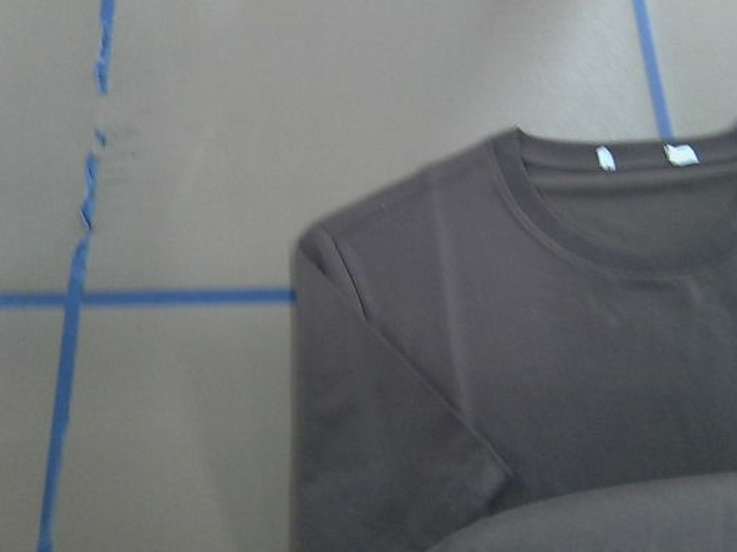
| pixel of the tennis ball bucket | Tennis ball bucket not visible |
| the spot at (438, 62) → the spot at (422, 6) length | 5.0 cm |
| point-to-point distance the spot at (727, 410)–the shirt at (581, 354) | 9.7 cm |
